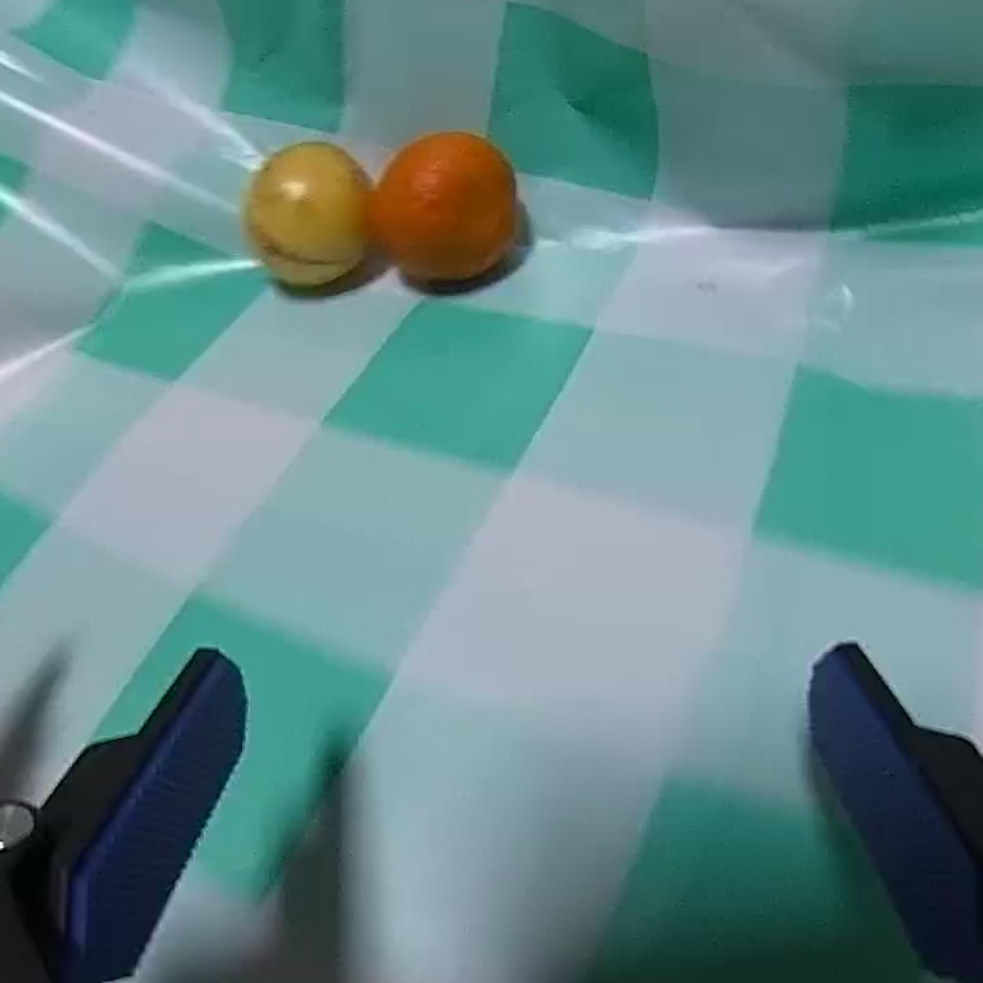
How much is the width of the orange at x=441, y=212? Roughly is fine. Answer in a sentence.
A grasp on the orange at x=441, y=212 requires a jaw opening of about 43 millimeters.

